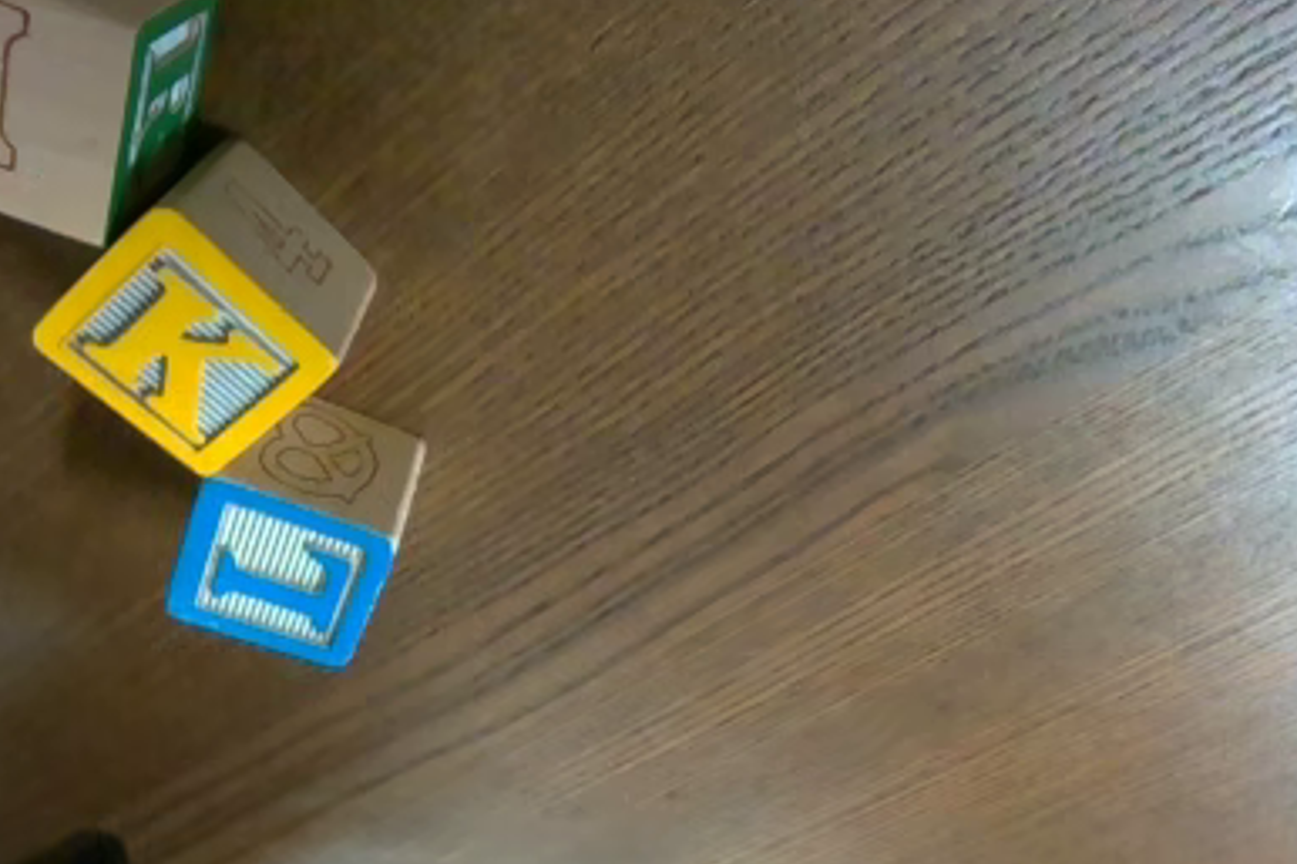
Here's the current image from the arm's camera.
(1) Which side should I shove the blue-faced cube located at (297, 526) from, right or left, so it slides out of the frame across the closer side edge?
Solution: Right.
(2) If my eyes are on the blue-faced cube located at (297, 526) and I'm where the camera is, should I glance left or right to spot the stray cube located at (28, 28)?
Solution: Left.
